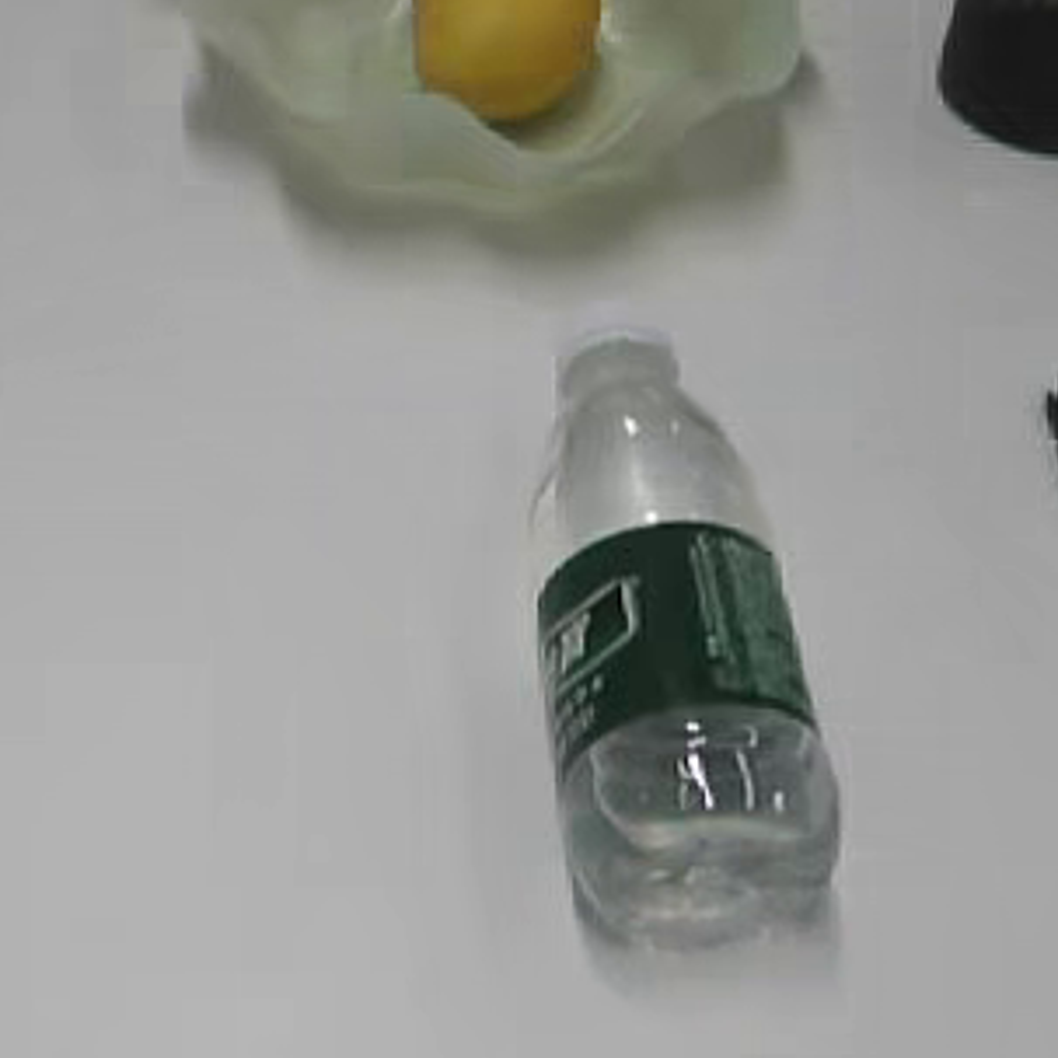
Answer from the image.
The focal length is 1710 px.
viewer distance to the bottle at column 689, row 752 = 14 inches
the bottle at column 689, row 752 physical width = 2 inches
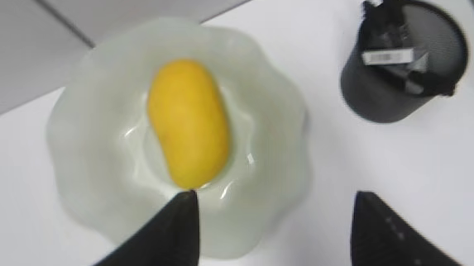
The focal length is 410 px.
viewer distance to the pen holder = 13 inches
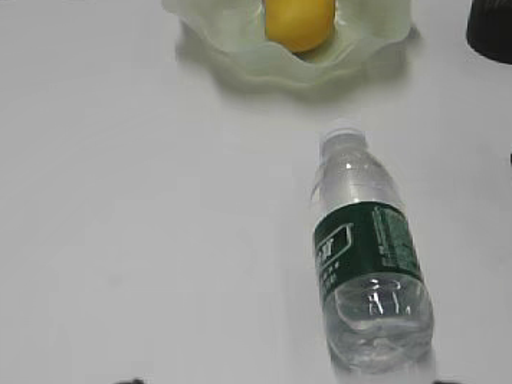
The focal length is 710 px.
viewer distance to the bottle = 15 inches
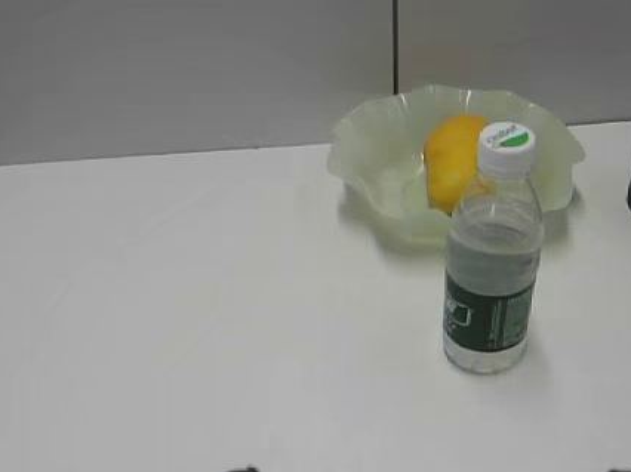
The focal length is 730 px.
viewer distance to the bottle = 17 inches
